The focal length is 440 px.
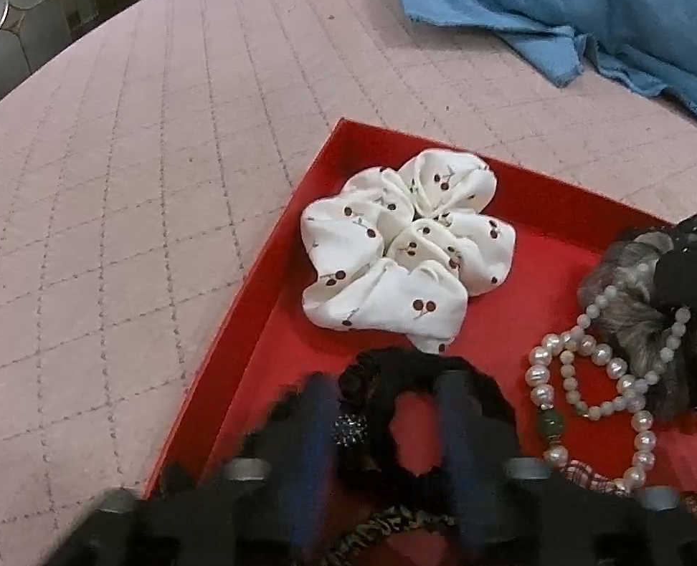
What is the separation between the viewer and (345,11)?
0.359 meters

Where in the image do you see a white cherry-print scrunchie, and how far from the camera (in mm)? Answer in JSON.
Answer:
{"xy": [404, 250], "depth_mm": 166}

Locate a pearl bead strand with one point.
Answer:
(580, 372)

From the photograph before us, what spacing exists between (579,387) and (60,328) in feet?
0.751

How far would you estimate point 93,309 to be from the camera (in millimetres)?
178

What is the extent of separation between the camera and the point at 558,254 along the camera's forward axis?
20.4 centimetres

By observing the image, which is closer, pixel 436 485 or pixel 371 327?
pixel 436 485

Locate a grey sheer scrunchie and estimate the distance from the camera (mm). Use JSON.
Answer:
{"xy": [630, 322], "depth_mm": 150}

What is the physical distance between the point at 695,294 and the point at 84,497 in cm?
24.2

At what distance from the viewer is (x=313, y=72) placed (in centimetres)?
29.7

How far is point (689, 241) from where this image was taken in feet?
0.495

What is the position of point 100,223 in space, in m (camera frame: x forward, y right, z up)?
(0.208, -0.134, 0.031)

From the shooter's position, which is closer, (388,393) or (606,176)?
(388,393)

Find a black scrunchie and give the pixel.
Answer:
(487, 400)

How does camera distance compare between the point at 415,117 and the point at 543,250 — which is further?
the point at 415,117

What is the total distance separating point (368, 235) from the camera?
15.8 cm

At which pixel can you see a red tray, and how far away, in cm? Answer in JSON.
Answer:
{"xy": [322, 164], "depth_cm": 18.7}

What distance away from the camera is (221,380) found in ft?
0.456

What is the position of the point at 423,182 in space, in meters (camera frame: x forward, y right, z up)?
(0.182, 0.032, 0.043)

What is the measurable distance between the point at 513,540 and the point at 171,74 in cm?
35.3

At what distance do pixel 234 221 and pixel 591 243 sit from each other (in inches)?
7.25

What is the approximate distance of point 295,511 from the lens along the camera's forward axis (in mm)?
70
